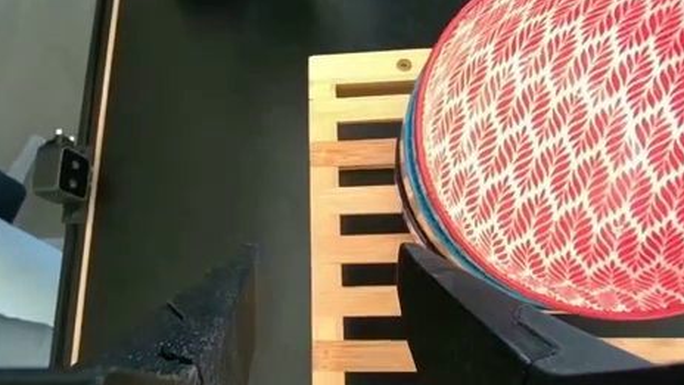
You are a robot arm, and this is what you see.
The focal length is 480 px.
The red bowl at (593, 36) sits 0.14 m from the gripper's fingertips.
